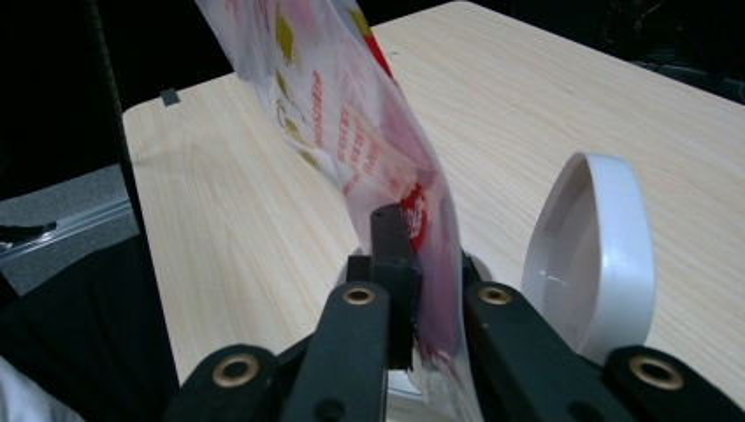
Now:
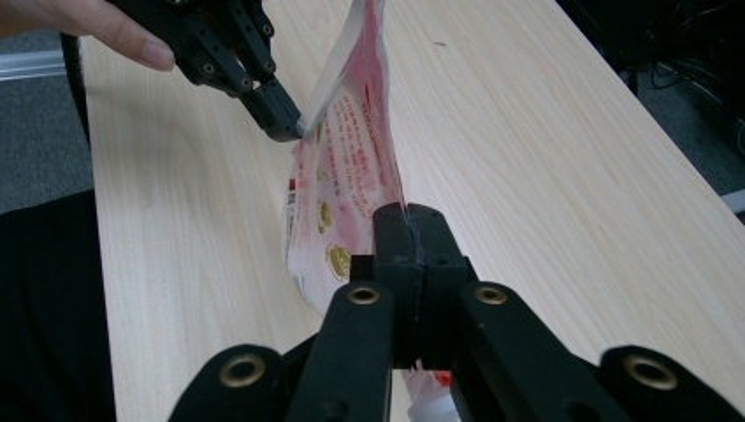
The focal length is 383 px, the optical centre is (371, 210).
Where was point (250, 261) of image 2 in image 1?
[266, 215]
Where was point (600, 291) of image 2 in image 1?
hidden
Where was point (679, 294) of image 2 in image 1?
[665, 153]
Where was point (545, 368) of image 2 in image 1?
on the gripper
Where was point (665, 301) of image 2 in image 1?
[653, 161]
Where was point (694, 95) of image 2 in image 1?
[678, 77]
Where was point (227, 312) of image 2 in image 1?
[252, 251]
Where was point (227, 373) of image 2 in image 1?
on the gripper
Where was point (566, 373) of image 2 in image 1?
on the gripper
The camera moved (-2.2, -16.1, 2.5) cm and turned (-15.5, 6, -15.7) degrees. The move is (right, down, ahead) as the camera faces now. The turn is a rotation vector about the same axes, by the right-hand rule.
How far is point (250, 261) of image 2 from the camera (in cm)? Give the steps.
Match in image 1: (266, 215)
Lens distortion: small
Without the rotation = (266, 215) rotated by (15.5, -6, 15.7) degrees = (234, 71)
Shift in y = 71 - 261 = -190 px
Pixels from centre = 71 - 210 = -139 px
Depth = (focal length * move down - pixels from centre * move ahead) / shift = (383 * (-16.1) - (-139) * 2.5) / (-190) = (-6166.3 - (-347.5)) / (-190) = -5818.8 / (-190) = 30.6 cm
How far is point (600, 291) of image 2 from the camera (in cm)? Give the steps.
Match in image 1: hidden, so can't triangulate
Depth ~ 34.5 cm
